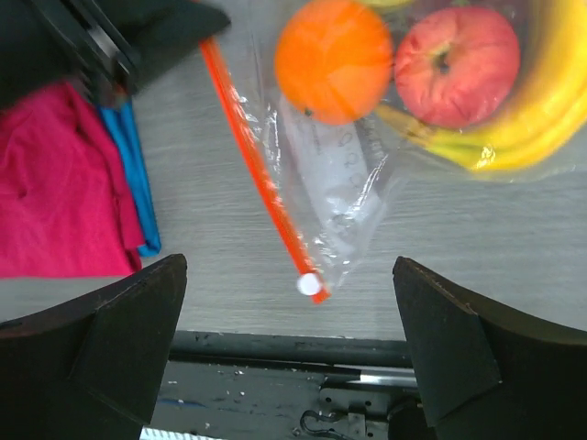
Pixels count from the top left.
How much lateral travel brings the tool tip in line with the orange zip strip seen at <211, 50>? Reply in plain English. Best guess: 0.067 m to the left.
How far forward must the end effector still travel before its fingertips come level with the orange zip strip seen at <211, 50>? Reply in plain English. I'd say 0.214 m.
